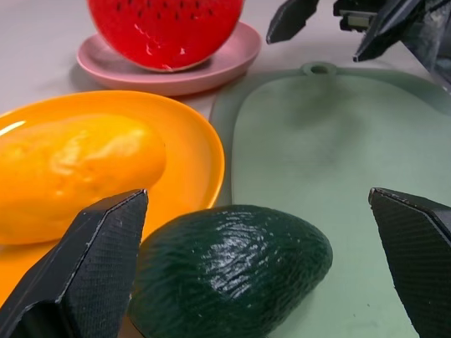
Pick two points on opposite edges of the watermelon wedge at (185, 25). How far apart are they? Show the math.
Physical span ≈ 13.8 cm
Opposite edges: (97, 29), (236, 24)
Apparent span = √((236 − 97)² + (29 − 24)²) = 139 px
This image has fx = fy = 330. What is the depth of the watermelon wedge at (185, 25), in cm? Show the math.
Distance from the camera = focal length × physical span / apparent span = 330 × 13.8 / 139 = 32.8 cm
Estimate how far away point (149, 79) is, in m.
0.328
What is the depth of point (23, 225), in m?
0.165
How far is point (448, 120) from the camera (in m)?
0.266
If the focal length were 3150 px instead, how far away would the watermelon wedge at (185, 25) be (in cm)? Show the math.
Distance from the camera = focal length × physical span / apparent span = 3150 × 13.8 / 139 = 312.7 cm
